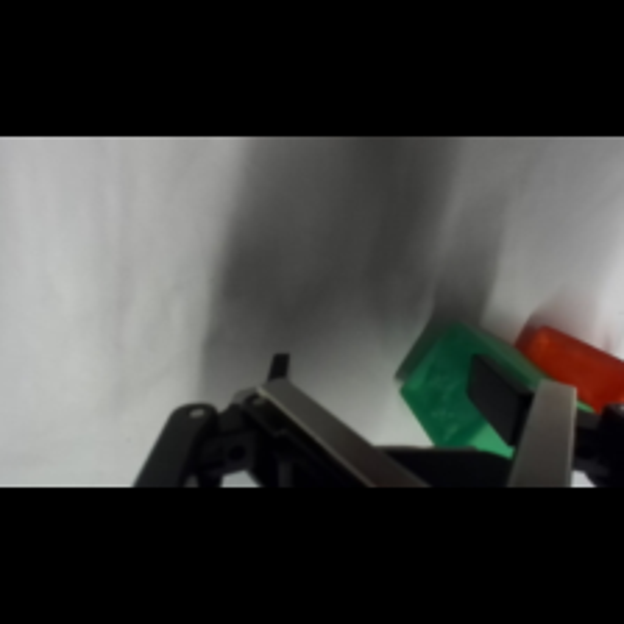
Find the depth of the green block @ (x=466, y=394). (Unit: centimeters)
=> The green block @ (x=466, y=394) sits 15 centimetres from the camera.
Tell me the distance between the green block @ (x=466, y=394) and the spot at (x=502, y=388). (Unit: centimeters)
=> From the green block @ (x=466, y=394) to the spot at (x=502, y=388) it is 3 centimetres.
For the spot at (x=316, y=461) and the spot at (x=107, y=193), which is farther from the camera?
=> When the spot at (x=316, y=461) and the spot at (x=107, y=193) are compared by camera distance, the farther is the spot at (x=107, y=193).
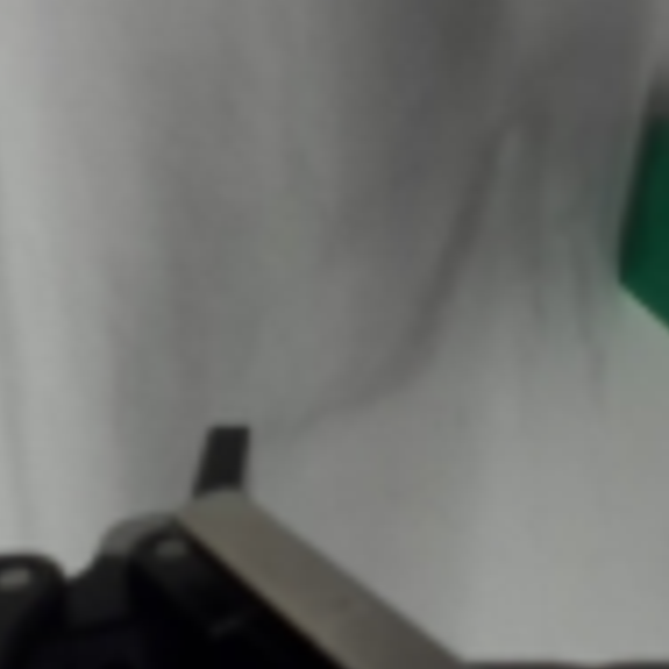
Find the depth of the spot at (x=81, y=665). (Unit: centimeters)
=> The spot at (x=81, y=665) sits 10 centimetres from the camera.
Tell me the distance between the spot at (x=195, y=117) and the spot at (x=81, y=665). (Unit: centimeters)
=> From the spot at (x=195, y=117) to the spot at (x=81, y=665) it is 19 centimetres.
